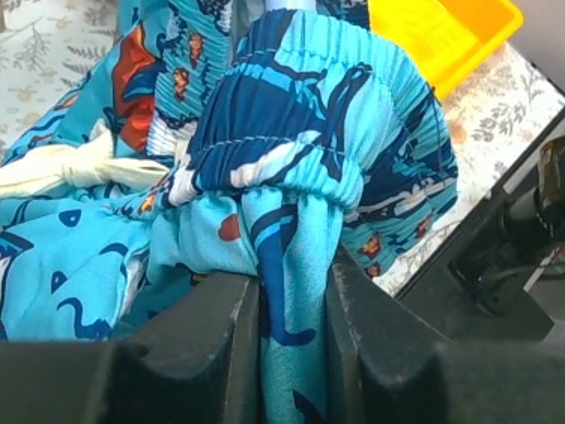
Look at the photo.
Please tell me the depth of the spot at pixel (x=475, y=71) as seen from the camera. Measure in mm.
about 714 millimeters
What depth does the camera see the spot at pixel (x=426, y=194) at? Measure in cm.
about 15.7 centimeters
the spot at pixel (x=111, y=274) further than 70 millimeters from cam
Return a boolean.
true
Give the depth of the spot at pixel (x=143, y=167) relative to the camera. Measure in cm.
about 19.9 centimeters
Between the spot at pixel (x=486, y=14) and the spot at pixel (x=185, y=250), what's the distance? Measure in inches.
about 27.4 inches
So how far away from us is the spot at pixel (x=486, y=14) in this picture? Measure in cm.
about 70.7 centimeters
